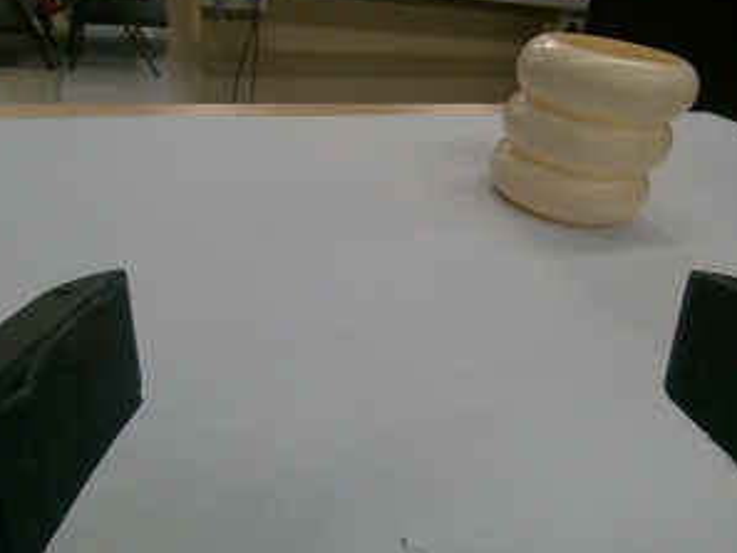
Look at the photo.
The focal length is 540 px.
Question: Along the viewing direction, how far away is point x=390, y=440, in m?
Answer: 0.179 m, roughly.

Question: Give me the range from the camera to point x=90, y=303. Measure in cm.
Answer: That's 7.5 cm.

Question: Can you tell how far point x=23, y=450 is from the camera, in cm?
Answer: It's roughly 5.9 cm from the lens.

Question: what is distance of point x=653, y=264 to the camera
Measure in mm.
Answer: It's 317 mm away.

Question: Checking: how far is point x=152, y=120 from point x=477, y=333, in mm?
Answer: I get 302 mm.

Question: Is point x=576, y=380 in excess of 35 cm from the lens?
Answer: No

